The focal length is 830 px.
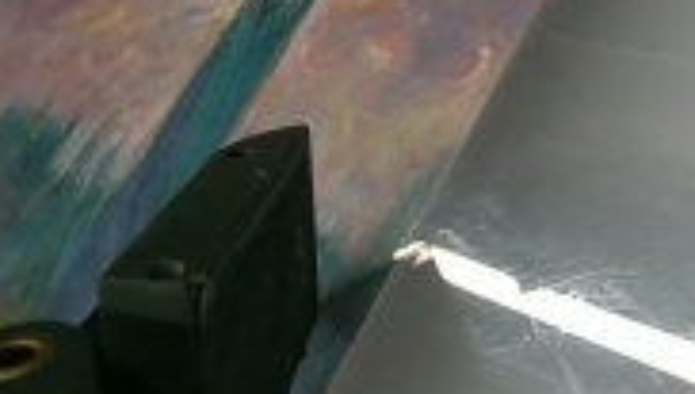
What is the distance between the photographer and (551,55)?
0.393 feet

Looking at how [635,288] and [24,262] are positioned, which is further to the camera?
[24,262]

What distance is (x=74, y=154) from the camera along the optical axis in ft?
0.502

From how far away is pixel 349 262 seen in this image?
0.094 meters

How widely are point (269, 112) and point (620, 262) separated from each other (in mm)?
52

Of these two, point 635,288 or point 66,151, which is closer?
point 635,288

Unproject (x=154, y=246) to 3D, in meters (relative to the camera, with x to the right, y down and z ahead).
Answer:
(-0.016, 0.004, 0.074)

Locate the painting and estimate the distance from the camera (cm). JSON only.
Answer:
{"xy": [265, 21], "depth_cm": 14.4}

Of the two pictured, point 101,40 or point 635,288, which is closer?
point 635,288

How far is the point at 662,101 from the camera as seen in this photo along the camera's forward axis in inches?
3.91

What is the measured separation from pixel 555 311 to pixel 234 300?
0.037 meters

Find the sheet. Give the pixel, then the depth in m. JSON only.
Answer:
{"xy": [685, 59], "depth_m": 0.105}

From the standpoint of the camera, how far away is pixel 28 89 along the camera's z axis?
0.171m

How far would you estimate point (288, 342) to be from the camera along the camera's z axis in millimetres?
85

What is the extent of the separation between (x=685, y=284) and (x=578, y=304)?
0.039 ft

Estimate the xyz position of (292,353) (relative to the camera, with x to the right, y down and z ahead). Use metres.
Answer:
(-0.005, 0.015, 0.086)

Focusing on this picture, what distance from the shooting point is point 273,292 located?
0.081 m

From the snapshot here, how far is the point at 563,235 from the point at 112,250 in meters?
0.060

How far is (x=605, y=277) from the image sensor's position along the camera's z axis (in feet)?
0.296
